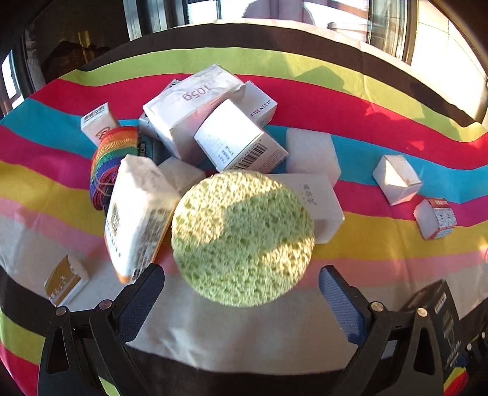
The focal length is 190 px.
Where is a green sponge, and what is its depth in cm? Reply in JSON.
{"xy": [242, 238], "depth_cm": 8.8}
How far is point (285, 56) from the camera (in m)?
0.172
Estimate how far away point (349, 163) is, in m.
0.181
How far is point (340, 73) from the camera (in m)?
0.172
